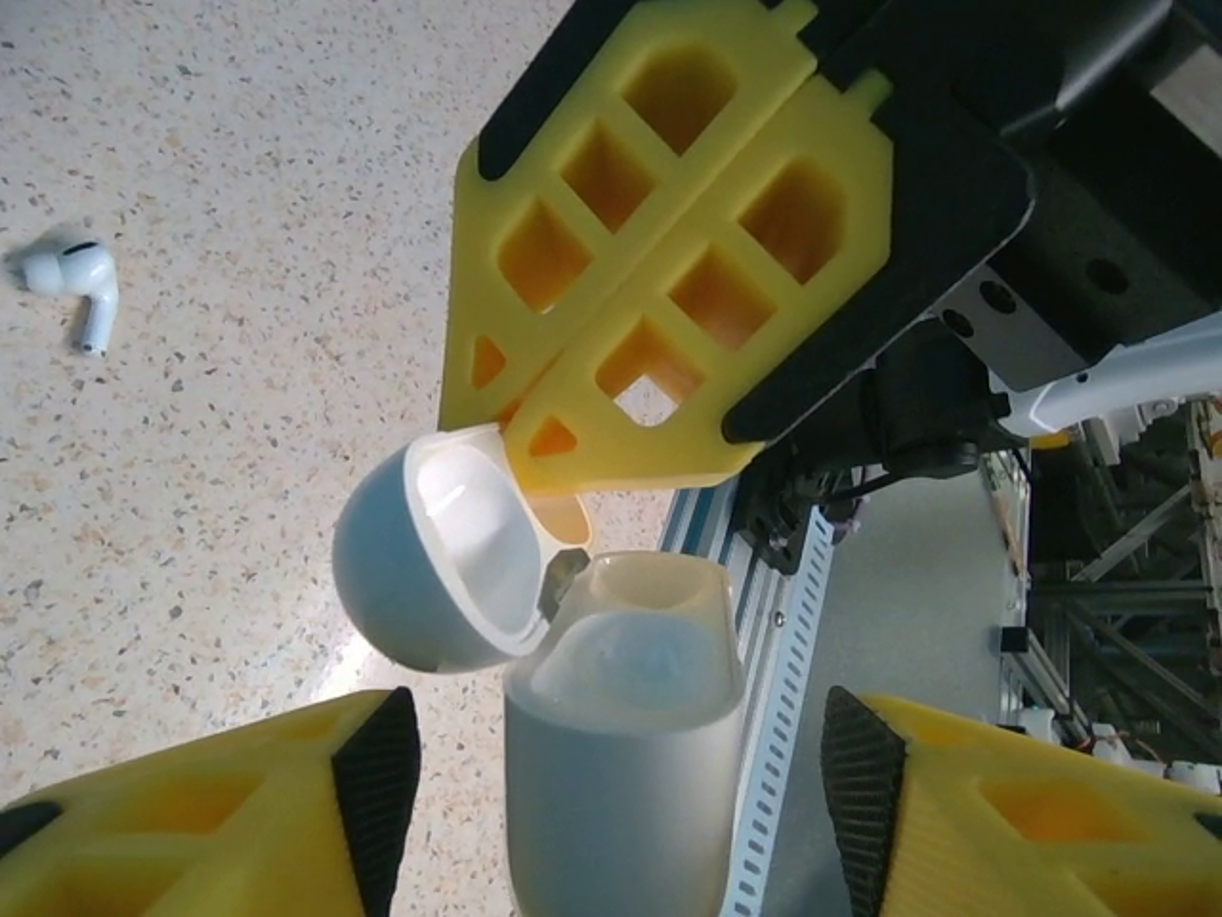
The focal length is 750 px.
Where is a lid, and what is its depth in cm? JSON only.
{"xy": [443, 554], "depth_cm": 7.3}
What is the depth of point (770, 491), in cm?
47.2
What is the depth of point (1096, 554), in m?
2.958
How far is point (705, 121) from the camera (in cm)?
8.5
